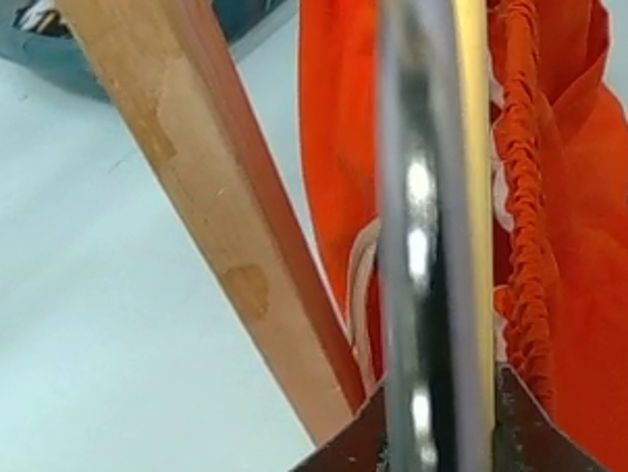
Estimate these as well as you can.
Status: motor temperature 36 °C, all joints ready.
**Question:** What's farther from the viewpoint: the spot at pixel (618, 383) or the spot at pixel (140, 50)?
**Answer:** the spot at pixel (618, 383)

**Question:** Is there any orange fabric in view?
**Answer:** Yes, there is orange fabric on the right side of the photo.

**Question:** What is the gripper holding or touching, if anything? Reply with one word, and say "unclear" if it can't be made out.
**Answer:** Unclear

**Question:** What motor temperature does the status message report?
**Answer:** 36 °C

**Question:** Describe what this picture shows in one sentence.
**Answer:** A close view shows a blurry shiny metal bar beside a yellow strip in front of orange-red gathered fabric, with a wooden bar lying at an angle on a pale surface to the left.

